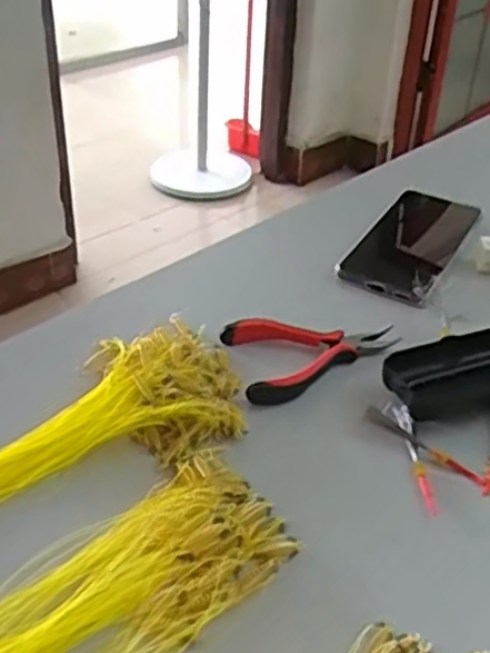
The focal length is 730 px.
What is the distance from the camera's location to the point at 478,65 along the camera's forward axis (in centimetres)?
228.9

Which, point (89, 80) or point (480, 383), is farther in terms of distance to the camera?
point (89, 80)

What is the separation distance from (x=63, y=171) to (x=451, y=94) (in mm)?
1408

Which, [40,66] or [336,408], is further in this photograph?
[40,66]

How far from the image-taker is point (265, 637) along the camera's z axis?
1.083ft

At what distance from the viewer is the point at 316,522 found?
385 millimetres

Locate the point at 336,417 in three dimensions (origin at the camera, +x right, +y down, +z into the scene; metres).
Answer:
(0.055, 0.055, 0.444)

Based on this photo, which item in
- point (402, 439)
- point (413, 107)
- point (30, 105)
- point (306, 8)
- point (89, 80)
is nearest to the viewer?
point (402, 439)

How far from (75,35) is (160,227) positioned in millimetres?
757

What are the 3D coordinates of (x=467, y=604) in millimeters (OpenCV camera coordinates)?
(107, 133, 354)

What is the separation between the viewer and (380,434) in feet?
1.42

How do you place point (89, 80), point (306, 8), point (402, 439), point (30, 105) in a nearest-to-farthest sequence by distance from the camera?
point (402, 439)
point (30, 105)
point (306, 8)
point (89, 80)

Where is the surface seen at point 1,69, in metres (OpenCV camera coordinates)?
(-0.379, -0.400, 1.131)

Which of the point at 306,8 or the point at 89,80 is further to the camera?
the point at 89,80

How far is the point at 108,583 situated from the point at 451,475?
7.66 inches

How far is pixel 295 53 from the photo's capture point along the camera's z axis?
187.7 cm

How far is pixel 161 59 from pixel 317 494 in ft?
7.79

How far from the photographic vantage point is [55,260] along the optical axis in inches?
63.92

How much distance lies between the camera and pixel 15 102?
1.19m

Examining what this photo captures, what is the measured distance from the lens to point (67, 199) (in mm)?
1455

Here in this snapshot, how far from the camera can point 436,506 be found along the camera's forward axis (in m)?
0.39

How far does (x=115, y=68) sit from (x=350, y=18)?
85.9 centimetres

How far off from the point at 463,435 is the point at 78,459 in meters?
0.22
